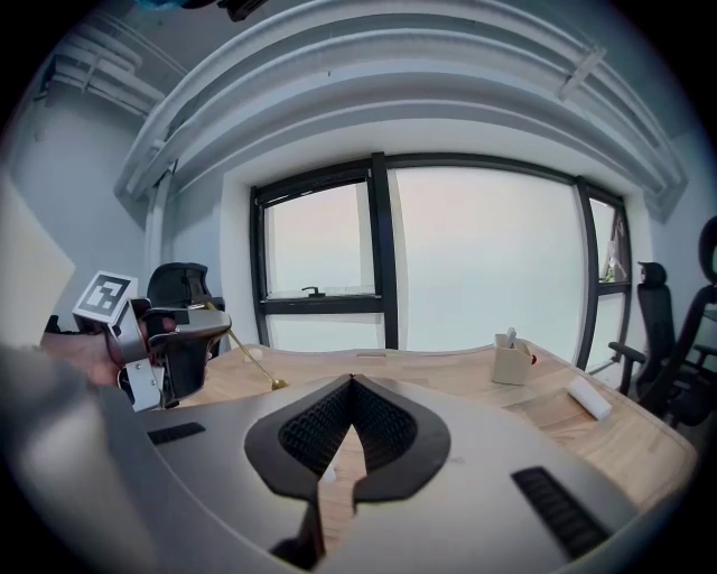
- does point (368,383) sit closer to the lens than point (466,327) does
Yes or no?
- Yes.
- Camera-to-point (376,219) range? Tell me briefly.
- The distance between the lens and point (376,219) is 86.9 centimetres.
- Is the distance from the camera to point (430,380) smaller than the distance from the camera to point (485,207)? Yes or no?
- Yes.
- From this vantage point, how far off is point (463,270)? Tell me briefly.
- The camera's distance to point (463,270) comes out to 87.0 centimetres.
